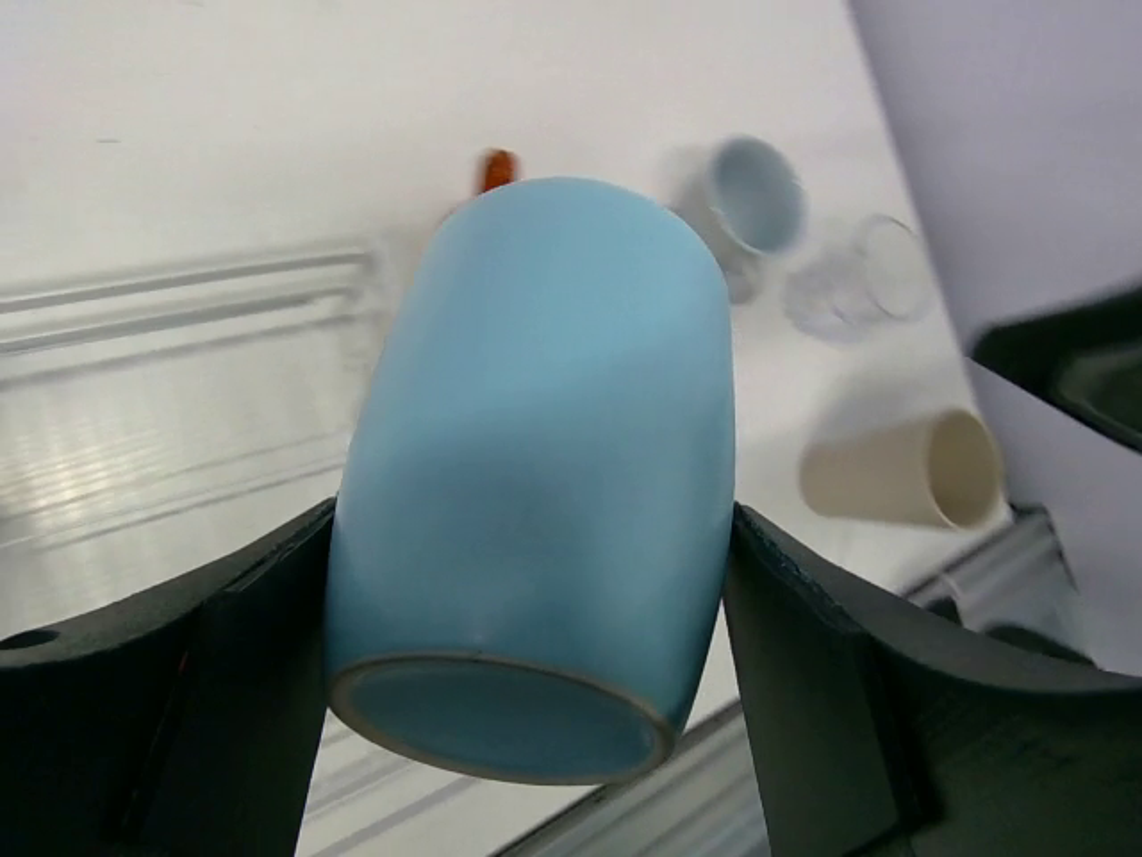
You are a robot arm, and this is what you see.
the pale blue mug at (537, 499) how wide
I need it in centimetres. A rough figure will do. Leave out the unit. 7
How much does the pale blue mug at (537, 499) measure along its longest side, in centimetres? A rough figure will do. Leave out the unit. 12
